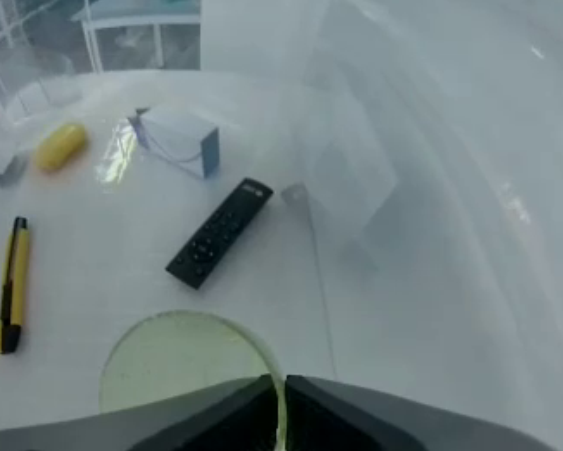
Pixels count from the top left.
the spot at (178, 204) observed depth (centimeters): 30
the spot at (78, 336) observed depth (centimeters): 20
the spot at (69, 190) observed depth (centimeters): 29
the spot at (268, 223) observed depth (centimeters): 31
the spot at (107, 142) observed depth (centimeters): 35
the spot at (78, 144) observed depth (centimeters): 33
